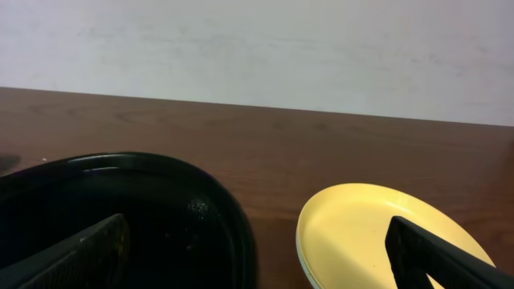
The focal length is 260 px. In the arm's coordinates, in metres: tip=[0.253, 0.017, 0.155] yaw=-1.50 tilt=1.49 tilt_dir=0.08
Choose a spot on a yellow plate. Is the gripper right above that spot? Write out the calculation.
Yellow plate: pixel (348, 212)
Where the gripper would land: below the picture
Gap right in the picture: about 0.117 m
Gap up in the picture: about 0.177 m
Picture right, in the arm's axes = (cos(yaw), sin(yaw)) = (cos(-1.50), sin(-1.50)) = (0.071, -0.997)
Picture up, in the arm's axes = (-sin(yaw), cos(yaw)) = (0.997, 0.071)
Move = gap right * picture right + gap up * picture up = 0.117 * (0.071, -0.997) + 0.177 * (0.997, 0.071) = (0.185, -0.104) m
Goal = tip + move = (0.253, 0.017) + (0.185, -0.104) = (0.438, -0.087) m
Distance to move = sqrt(0.185^2 + (-0.104)^2) = 0.212 m
Lined up (within 0.02 m)? 0.212 >= 0.02, so no
